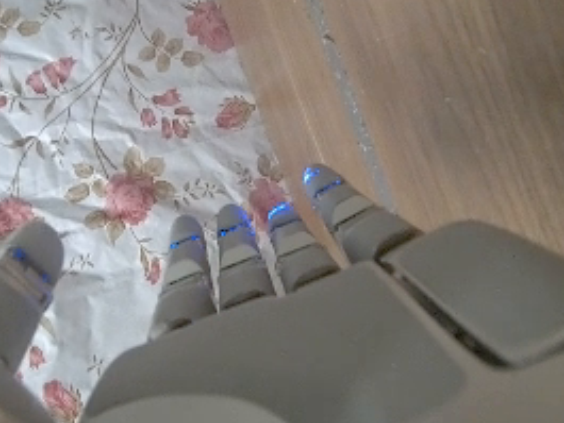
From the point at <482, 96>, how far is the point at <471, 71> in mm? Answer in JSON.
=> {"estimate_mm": 9}
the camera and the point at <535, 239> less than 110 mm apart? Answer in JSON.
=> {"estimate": false}
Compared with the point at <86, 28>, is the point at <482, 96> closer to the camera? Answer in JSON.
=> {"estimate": true}
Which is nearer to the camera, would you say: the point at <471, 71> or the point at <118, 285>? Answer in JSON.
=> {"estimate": "point at <471, 71>"}
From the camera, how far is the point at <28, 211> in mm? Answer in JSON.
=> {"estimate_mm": 470}
